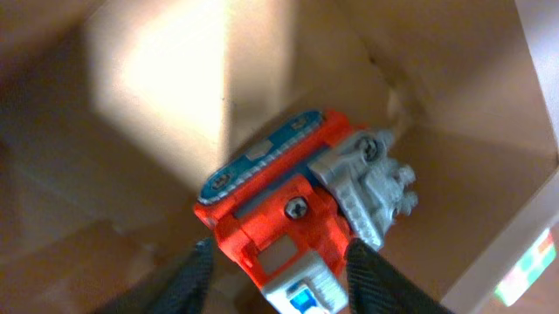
Prompt: How much distance separates the camera from point x=325, y=14? Report lengths in cm. Reply in plain English.
Response: About 16.4 cm from the camera.

Prompt: How far from the camera would you say point x=322, y=65 is? Report lengths in cm. Reply in plain English.
Response: That's 17.2 cm.

Prompt: Please tell me the depth of point x=134, y=79 as seen from the camera. Report lengths in cm. Reply in plain English.
Response: I'd say 13.8 cm.

Prompt: Point x=29, y=133 and point x=397, y=68: distance? Report lengths in cm. Reply in plain English.
Response: They're about 19.7 cm apart.

Prompt: Point x=454, y=143 is how far from the camera? Report lengths in cm. Reply in plain English.
Response: Around 17.3 cm.

Prompt: Compute the depth of point x=397, y=68 in camera coordinates. Report lengths in cm. Reply in plain English.
Response: 17.2 cm.

